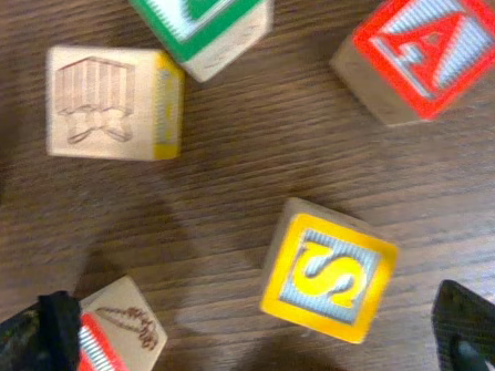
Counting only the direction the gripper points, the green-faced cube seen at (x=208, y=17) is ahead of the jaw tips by 3.4cm.
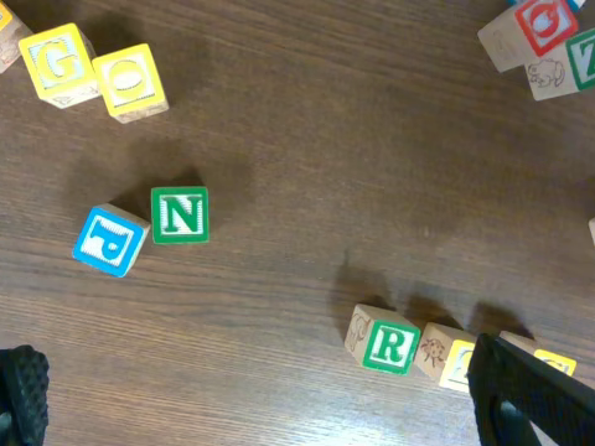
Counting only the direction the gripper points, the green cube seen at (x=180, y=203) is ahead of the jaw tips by 12.8cm.
